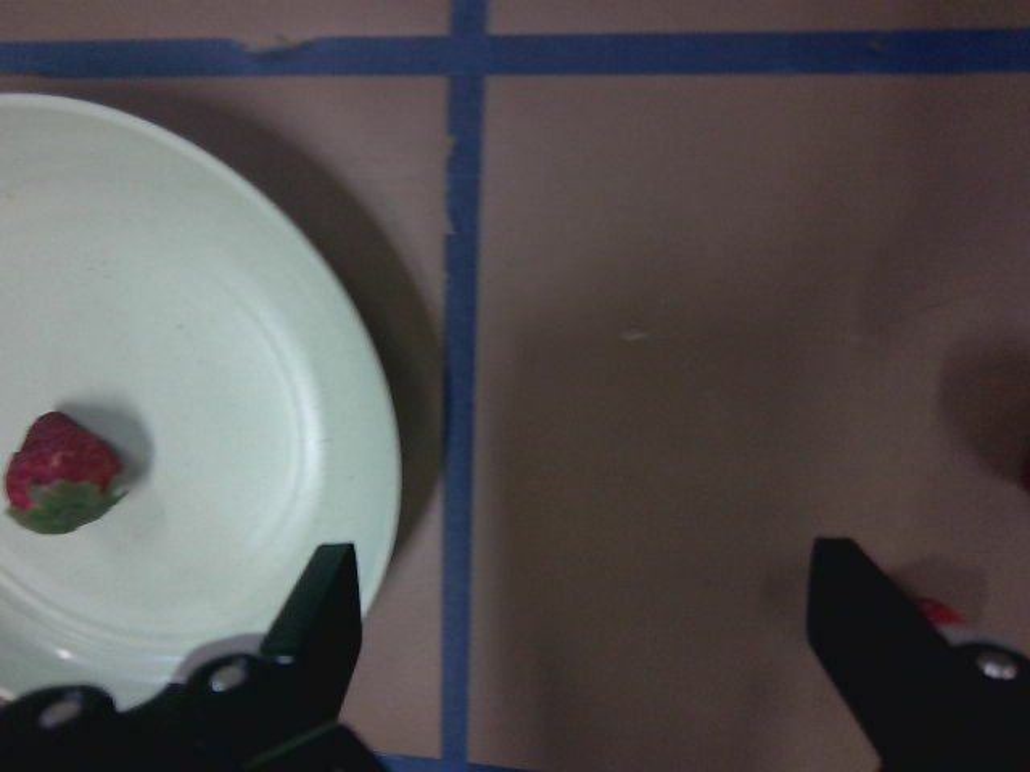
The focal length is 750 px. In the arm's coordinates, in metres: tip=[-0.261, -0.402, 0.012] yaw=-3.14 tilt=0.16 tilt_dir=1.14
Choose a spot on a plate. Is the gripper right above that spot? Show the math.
Plate: pixel (173, 314)
Spot straight below the gripper: (585, 485)
Offset right in the image ≈ -0.104 m
Offset up in the image ≈ 0.044 m
Image right, in the arm's axes = (cos(yaw), sin(yaw)) = (cos(-3.14), sin(-3.14)) = (-1.000, -0.002)
Image up, in the arm's axes = (-sin(yaw), cos(yaw)) = (0.002, -1.000)
Move = offset right × image right + offset up × image up = -0.104 × (-1.000, -0.002) + 0.044 × (0.002, -1.000) = (0.104, -0.044) m
Target = tip + move = (-0.261, -0.402) + (0.104, -0.044) = (-0.157, -0.446) m
Distance to move = √(0.104² + (-0.044)²) = 0.113 m
Lined up (within 0.02 m)? 0.113 ≥ 0.02, so no
